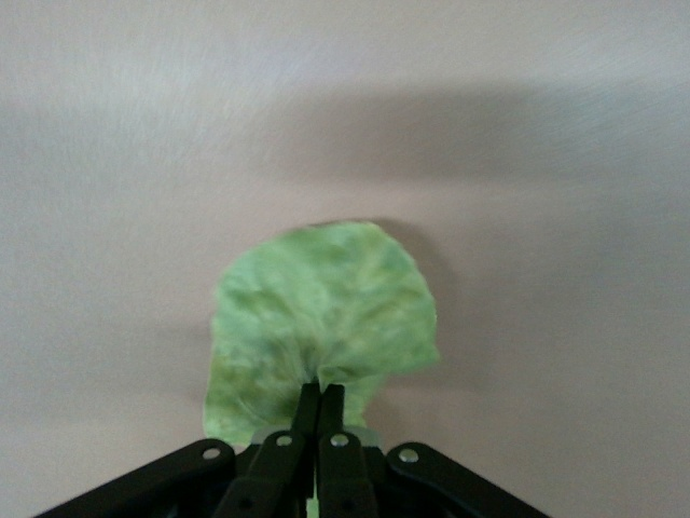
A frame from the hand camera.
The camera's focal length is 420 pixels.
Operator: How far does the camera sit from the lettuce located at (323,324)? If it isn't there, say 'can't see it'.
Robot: Around 16.0 centimeters.
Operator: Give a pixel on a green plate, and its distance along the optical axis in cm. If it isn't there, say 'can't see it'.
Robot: can't see it
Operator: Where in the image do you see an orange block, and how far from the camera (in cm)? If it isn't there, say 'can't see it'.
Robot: can't see it
